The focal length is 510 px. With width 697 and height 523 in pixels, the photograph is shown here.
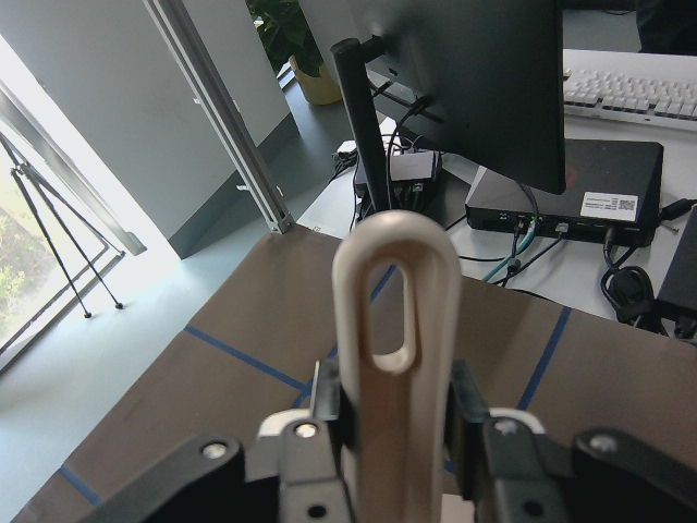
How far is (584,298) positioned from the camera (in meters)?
0.696

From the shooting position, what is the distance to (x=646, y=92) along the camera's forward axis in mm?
893

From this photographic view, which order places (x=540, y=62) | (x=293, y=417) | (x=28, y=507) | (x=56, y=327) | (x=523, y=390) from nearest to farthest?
1. (x=293, y=417)
2. (x=540, y=62)
3. (x=523, y=390)
4. (x=28, y=507)
5. (x=56, y=327)

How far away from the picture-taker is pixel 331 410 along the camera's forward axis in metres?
0.124

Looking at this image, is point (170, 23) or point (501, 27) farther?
point (170, 23)

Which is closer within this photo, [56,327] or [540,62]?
[540,62]

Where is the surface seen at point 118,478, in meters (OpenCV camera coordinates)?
(-0.292, 0.267, 0.619)

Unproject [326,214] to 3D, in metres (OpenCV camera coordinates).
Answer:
(-0.058, -0.086, 0.950)

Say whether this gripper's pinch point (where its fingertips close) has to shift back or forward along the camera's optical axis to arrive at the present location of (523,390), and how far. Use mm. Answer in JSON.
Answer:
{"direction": "forward", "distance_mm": 400}

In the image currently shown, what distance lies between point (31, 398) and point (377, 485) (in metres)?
2.009

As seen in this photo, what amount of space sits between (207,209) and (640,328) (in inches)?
70.21

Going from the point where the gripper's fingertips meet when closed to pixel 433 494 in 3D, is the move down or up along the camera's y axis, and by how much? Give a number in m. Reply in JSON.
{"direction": "down", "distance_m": 0.033}

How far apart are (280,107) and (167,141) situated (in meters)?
0.613

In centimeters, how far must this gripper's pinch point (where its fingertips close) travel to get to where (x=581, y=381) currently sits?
46.0

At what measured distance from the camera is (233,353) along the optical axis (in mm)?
698

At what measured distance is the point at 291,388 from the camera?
2.096 ft

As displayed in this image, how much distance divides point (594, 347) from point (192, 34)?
596mm

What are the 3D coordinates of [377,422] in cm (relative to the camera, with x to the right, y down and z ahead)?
(0.6, 4.8, 15.0)

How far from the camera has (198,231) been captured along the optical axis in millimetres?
2091

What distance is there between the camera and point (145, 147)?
1.796 meters

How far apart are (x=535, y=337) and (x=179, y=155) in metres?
1.654

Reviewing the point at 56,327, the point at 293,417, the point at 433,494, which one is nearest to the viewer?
the point at 293,417

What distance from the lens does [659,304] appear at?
62.9cm

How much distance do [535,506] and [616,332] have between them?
56.3 centimetres

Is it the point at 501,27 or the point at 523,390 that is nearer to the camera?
the point at 501,27

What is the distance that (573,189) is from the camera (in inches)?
30.19

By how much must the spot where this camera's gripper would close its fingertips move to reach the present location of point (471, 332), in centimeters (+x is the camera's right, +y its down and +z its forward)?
(12.8, 5.0, 46.4)
